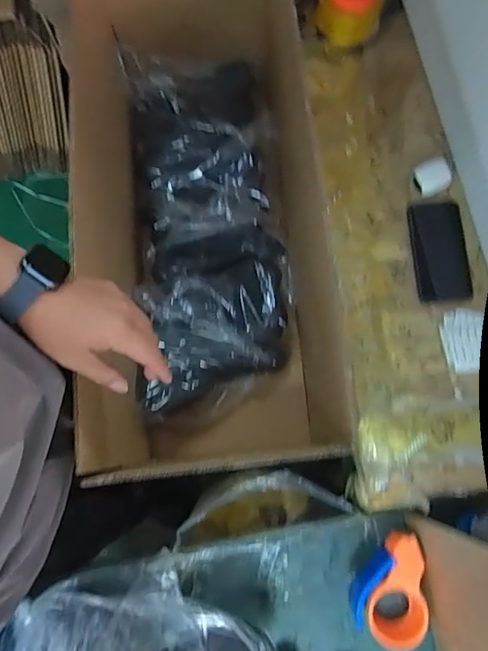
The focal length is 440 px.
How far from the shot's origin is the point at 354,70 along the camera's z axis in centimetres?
77.7

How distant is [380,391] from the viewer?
63.1 centimetres

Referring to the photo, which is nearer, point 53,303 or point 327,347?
point 53,303

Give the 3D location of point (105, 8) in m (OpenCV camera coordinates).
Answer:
(-0.293, -0.672, 0.931)

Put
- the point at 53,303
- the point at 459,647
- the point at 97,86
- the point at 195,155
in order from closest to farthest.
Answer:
the point at 53,303 < the point at 459,647 < the point at 195,155 < the point at 97,86

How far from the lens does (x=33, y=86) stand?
47.06 inches

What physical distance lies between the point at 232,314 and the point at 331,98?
0.42 m

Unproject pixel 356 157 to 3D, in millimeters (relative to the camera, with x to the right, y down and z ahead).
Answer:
(187, -279, 729)

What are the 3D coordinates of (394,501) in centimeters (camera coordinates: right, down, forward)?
(21.0, 24.7, 61.5)

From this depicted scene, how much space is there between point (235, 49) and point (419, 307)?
0.68 m

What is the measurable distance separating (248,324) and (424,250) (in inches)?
12.04

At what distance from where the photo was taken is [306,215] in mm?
714

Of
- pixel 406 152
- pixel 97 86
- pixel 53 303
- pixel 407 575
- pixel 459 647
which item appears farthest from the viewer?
pixel 97 86

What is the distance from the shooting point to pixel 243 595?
688 mm

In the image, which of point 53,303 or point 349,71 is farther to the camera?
point 349,71

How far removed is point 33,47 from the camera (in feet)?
3.56

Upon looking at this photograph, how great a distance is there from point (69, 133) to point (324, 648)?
1428 millimetres

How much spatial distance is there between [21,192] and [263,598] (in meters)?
1.52

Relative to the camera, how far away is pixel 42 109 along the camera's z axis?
4.149 feet

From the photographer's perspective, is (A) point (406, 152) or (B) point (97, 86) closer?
(A) point (406, 152)

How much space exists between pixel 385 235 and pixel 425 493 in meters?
0.39

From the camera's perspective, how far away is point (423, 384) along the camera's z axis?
63.0 centimetres

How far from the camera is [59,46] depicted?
1067mm
